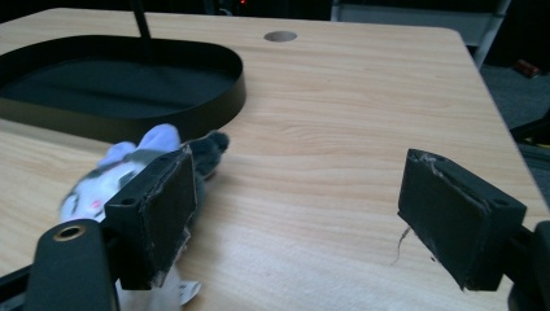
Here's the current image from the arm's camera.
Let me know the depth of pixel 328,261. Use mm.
152
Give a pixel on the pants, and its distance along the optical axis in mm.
no pants visible
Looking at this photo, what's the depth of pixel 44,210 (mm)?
187
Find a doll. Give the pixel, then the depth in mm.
126,170, 137 millimeters
